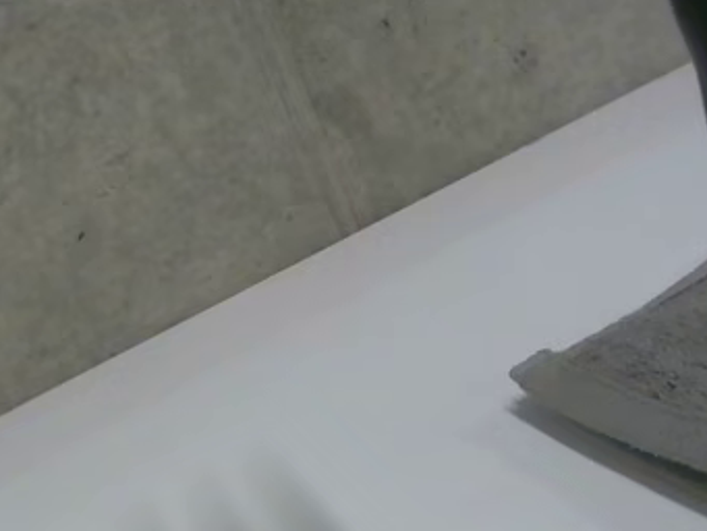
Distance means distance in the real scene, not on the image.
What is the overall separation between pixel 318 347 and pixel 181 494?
13.5 centimetres

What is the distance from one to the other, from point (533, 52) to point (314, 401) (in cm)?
46.6

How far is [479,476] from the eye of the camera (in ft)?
0.98

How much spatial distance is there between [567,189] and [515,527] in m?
0.35

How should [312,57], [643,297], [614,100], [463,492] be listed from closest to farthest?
[463,492], [643,297], [312,57], [614,100]

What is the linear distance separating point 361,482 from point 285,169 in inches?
15.65

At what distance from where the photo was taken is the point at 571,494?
26.8 centimetres

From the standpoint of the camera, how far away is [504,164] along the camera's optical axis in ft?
2.38

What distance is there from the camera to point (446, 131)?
732 mm

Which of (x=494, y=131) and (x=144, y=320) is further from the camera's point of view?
(x=494, y=131)

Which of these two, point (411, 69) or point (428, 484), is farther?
point (411, 69)

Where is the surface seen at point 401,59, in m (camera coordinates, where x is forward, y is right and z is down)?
(0.708, 0.040, -0.179)

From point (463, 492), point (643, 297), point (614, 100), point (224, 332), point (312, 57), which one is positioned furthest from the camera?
point (614, 100)

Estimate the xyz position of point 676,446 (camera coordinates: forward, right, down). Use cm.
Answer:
(25.8, 9.7, 5.5)

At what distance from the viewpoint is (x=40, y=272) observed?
0.62 metres

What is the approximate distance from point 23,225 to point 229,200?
0.17m

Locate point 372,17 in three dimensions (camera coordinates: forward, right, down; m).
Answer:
(0.693, 0.015, -0.211)

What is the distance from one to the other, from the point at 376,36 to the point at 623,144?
21.9cm

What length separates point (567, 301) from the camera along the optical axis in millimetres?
403

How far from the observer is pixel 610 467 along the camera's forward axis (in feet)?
0.90

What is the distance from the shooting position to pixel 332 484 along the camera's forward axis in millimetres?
336

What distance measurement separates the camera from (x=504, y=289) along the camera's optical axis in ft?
1.48

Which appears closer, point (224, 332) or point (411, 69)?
point (224, 332)
